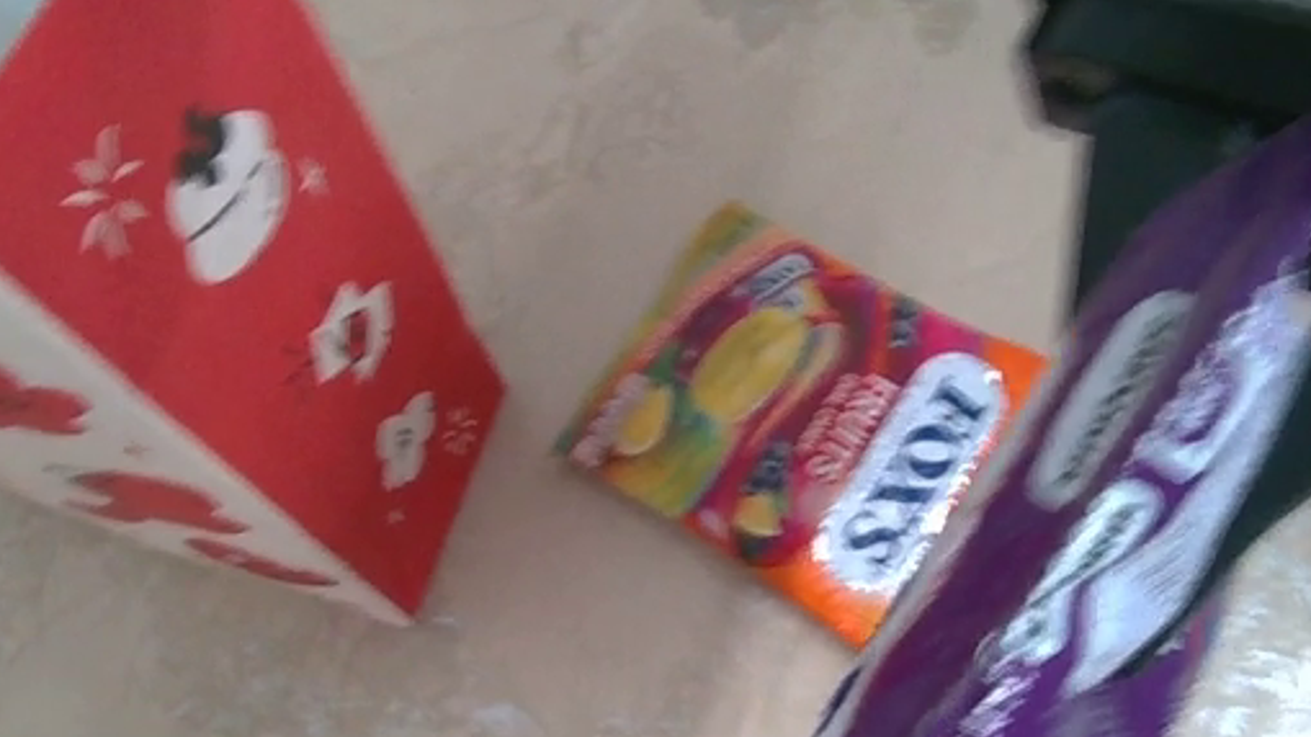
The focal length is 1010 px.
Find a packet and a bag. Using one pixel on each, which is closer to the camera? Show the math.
Packet: pixel (799, 413), depth ≈ 37.4 cm
Bag: pixel (158, 297), depth ≈ 21.2 cm
Compare the depths: 21.2 < 37.4
Closer: bag
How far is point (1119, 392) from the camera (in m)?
0.110
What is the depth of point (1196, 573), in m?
0.132
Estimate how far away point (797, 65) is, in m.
0.463
